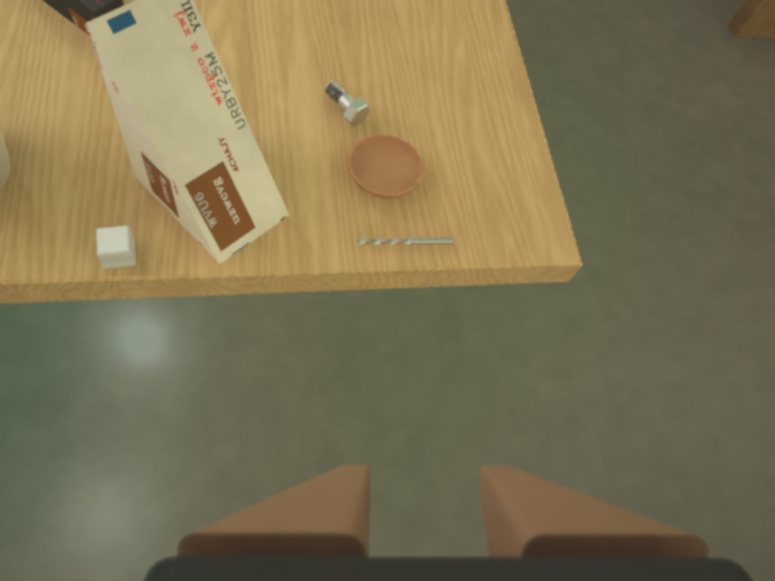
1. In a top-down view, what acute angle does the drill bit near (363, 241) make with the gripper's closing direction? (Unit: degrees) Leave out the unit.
6
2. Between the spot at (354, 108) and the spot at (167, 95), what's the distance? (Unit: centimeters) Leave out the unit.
15.2
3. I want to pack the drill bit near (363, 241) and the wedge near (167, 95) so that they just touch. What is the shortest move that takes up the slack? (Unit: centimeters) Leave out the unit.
5.1
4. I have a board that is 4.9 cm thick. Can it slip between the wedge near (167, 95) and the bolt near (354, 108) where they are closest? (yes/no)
yes
